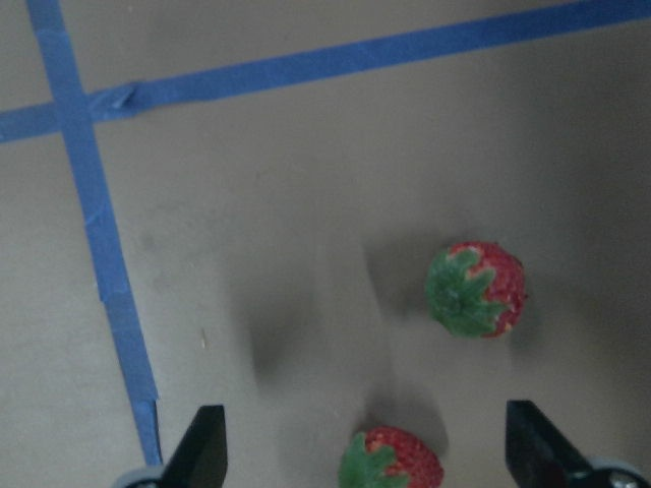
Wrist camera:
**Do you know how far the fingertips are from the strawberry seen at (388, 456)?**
Approximately 1.5 centimeters.

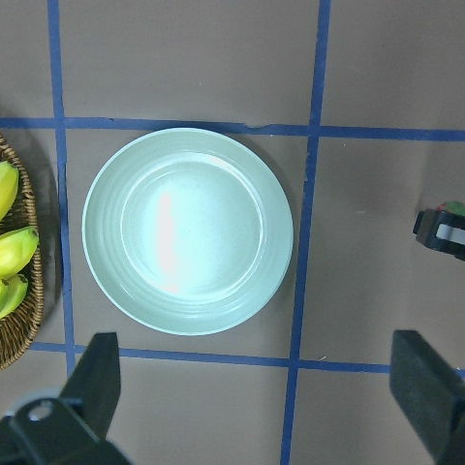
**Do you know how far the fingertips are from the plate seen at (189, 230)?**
Approximately 28.4 centimeters.

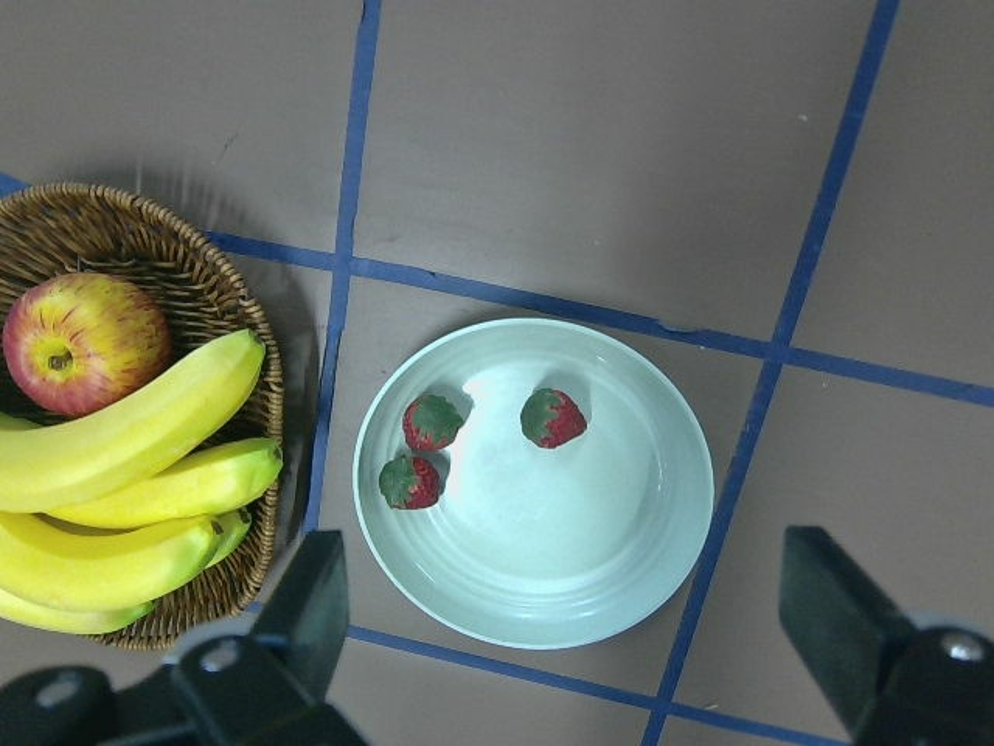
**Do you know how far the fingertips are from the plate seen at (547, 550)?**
Approximately 27.5 centimeters.

